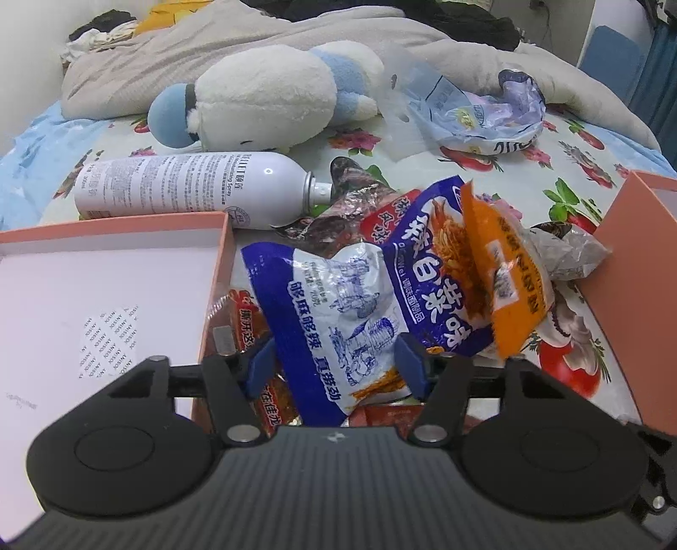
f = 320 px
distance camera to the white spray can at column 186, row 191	208 millimetres
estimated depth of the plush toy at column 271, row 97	228 millimetres
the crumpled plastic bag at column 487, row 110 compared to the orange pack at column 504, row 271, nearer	the orange pack
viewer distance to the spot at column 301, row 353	147 millimetres
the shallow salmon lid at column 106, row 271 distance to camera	208 millimetres
